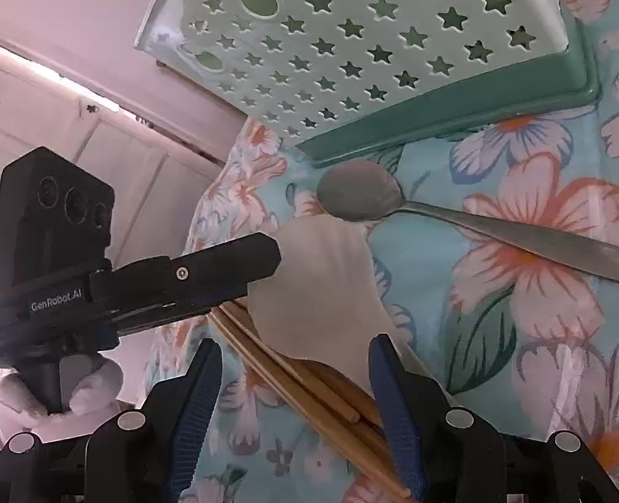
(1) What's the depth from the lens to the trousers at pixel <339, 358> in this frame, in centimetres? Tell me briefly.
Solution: I don't see any trousers in this image.
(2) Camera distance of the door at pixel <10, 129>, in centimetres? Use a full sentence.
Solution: The distance from the camera to the door at pixel <10, 129> comes out to 130.5 cm.
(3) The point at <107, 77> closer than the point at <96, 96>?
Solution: yep
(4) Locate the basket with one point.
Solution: <378, 6>
